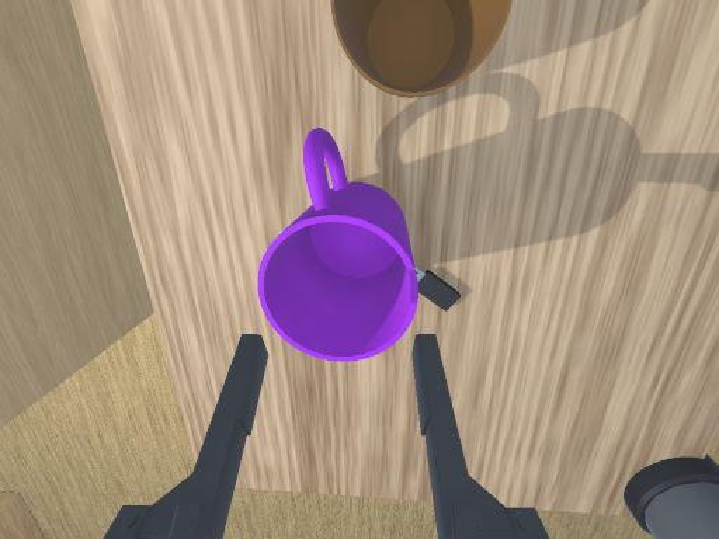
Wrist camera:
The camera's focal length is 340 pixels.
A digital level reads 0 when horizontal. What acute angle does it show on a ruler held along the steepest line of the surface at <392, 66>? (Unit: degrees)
approximately 0 deg
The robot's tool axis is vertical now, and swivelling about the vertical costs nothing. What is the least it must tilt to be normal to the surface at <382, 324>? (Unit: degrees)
approximately 90 deg
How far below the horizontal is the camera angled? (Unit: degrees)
approximately 68 deg
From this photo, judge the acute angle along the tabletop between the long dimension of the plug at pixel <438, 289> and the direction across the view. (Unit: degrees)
approximately 36 deg
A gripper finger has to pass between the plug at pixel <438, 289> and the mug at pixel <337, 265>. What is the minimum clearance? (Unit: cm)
approximately 1 centimeter
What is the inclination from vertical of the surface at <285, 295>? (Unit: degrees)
approximately 0 deg
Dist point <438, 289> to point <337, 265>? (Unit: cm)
approximately 8 centimeters
